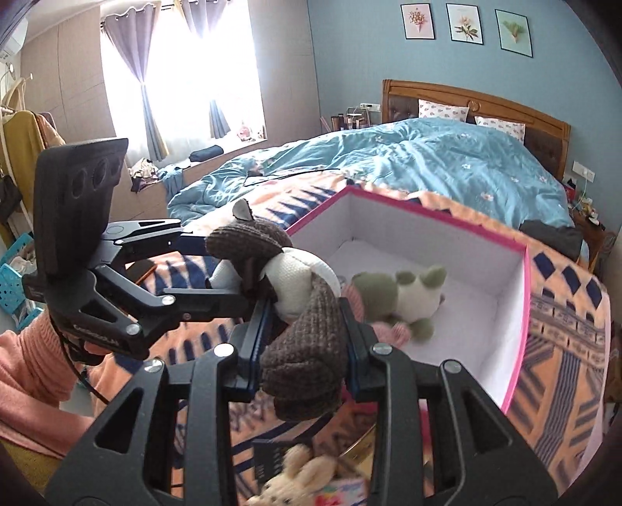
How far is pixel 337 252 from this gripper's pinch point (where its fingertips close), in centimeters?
28.2

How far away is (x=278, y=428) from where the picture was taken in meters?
0.202

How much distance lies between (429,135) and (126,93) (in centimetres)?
250.4

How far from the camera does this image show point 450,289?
303 mm

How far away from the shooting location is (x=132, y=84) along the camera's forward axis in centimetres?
139.7

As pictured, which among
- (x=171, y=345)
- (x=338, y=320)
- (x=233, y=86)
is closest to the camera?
(x=338, y=320)

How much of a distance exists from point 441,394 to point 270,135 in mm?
2642

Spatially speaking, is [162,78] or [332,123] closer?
[162,78]

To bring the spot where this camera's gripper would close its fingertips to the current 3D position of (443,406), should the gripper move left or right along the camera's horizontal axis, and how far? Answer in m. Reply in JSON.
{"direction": "right", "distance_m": 0.042}

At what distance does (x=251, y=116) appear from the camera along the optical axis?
2.310 metres

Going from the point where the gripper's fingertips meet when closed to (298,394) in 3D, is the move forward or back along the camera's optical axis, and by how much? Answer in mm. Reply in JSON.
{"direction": "back", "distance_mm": 54}

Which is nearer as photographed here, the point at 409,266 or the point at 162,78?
the point at 409,266

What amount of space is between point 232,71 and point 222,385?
2.709 m

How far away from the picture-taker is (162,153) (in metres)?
1.933

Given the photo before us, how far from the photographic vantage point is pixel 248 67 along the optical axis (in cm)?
193.9

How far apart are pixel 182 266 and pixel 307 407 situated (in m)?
0.424

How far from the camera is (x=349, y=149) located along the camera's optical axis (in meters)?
1.241

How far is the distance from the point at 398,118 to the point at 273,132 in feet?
4.291

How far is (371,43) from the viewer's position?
1.663m

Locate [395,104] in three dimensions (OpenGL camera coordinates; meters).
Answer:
(0.870, 1.293, -1.824)

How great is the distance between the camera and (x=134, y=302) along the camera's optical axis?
0.334 ft

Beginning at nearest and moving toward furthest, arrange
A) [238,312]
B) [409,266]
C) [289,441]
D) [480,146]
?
[238,312], [289,441], [409,266], [480,146]

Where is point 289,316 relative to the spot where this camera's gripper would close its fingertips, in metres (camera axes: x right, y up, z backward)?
(-0.006, 0.003, 0.019)

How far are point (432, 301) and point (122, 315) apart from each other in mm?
299

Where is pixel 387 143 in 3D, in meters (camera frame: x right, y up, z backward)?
(0.531, 0.618, -1.312)

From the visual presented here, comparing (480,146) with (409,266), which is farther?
(480,146)

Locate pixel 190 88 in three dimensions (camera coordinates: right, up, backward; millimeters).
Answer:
(-1092, 1536, -1805)
